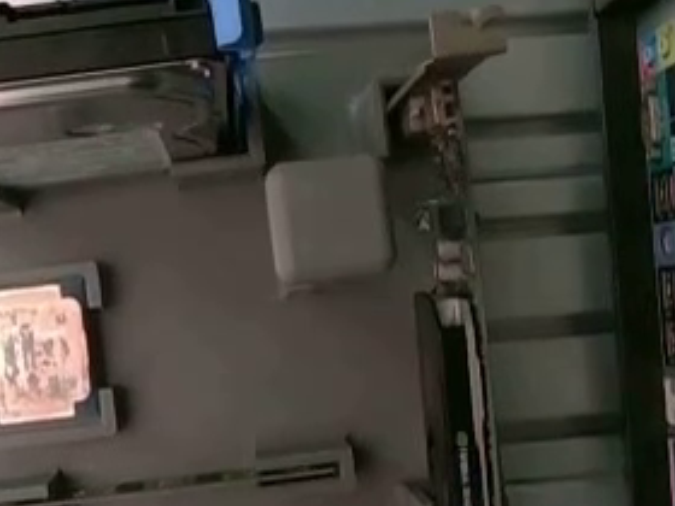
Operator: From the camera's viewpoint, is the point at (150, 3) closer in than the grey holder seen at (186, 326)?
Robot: yep
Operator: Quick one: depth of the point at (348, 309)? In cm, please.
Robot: about 35.9 centimetres
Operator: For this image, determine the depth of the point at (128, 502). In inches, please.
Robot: about 13.7 inches
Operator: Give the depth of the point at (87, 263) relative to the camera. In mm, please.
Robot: about 342 millimetres
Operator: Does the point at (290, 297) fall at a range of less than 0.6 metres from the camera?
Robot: yep
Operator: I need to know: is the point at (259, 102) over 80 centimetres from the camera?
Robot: nope
